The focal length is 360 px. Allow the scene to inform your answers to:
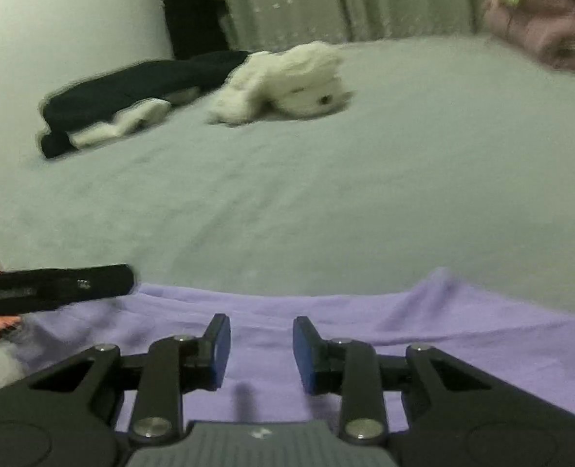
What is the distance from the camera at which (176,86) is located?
900 mm

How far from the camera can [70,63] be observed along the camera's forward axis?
1.588 meters

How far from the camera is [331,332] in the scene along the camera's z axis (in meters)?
0.199

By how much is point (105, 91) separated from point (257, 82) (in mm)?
494

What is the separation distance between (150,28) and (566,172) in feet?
8.288

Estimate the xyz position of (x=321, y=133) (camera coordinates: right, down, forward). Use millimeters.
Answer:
(48, -138, 489)

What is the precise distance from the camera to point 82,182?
564 millimetres

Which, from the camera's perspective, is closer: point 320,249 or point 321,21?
point 320,249

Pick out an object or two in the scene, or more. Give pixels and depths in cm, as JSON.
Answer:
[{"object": "purple garment", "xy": [474, 340], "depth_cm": 17.3}]

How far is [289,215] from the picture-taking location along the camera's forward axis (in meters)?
0.328

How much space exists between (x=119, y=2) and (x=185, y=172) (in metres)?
2.139

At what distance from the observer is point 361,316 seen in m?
0.205

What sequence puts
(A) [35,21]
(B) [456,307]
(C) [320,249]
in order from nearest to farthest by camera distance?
(B) [456,307]
(C) [320,249]
(A) [35,21]

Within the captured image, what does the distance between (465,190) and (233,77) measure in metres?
0.557

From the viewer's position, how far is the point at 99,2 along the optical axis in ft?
5.478

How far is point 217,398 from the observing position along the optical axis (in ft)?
0.577

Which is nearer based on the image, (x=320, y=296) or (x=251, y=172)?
(x=320, y=296)

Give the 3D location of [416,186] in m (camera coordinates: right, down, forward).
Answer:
(0.121, -0.044, 0.325)
